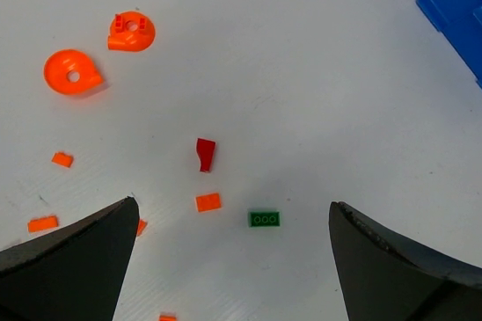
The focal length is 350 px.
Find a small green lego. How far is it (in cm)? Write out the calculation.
Pixel: (258, 218)
Edges: (249, 219), (279, 218)
Size in the image = √((279 − 249)² + (219 − 218)²) = 30 px
Actual size ≈ 3.1 cm
Distance from the camera = focal length × actual size ÷ size in the image = 350 × 3.1 ÷ 30 = 36.2 cm
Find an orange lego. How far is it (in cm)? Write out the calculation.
Pixel: (133, 31)
Edges: (110, 29), (155, 33)
Size in the image = √((155 − 110)² + (33 − 29)²) = 45 px
Actual size ≈ 4.6 cm
Distance from the camera = focal length × actual size ÷ size in the image = 350 × 4.6 ÷ 45 = 35.8 cm
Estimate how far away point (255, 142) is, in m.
0.381
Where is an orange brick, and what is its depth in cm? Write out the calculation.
Pixel: (208, 202)
Edges: (197, 204), (219, 200)
Size in the image = √((219 − 197)² + (204 − 200)²) = 22 px
Actual size ≈ 2.3 cm
Distance from the camera = focal length × actual size ÷ size in the image = 350 × 2.3 ÷ 22 = 36.6 cm
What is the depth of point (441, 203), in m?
0.413
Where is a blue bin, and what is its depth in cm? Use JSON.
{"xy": [478, 3], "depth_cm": 38.6}
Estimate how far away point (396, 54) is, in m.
0.433
